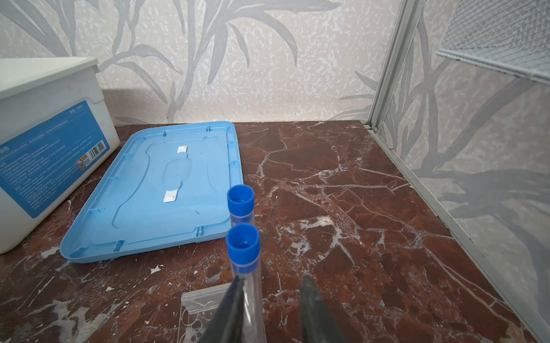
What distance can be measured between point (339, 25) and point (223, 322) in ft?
1.911

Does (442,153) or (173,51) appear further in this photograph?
(173,51)

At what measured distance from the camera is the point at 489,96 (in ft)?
1.034

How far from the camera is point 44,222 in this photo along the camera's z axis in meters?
0.297

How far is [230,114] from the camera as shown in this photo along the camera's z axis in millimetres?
588

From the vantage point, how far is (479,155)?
1.077 feet

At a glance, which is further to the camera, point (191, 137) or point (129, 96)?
point (129, 96)

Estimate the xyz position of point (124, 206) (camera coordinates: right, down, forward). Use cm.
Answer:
(-24.4, 5.3, 31.6)

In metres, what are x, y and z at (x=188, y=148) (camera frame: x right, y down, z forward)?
(-0.197, -0.049, 0.444)

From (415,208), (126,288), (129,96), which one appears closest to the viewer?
(126,288)

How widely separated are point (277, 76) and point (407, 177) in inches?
15.08

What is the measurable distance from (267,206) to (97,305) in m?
0.233

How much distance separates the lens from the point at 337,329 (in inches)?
8.06

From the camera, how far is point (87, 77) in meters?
0.357

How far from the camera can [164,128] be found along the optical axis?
0.496m

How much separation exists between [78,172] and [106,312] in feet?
0.865

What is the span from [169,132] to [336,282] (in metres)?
0.478

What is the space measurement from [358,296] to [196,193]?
0.899ft

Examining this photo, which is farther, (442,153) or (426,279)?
(442,153)

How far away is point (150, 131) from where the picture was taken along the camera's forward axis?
0.487m

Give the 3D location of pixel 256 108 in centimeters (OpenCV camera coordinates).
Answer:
(-5.5, -17.3, 58.2)

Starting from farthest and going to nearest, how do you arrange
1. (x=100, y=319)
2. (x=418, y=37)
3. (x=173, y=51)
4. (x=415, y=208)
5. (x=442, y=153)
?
1. (x=173, y=51)
2. (x=418, y=37)
3. (x=442, y=153)
4. (x=415, y=208)
5. (x=100, y=319)

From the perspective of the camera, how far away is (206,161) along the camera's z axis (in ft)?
1.341
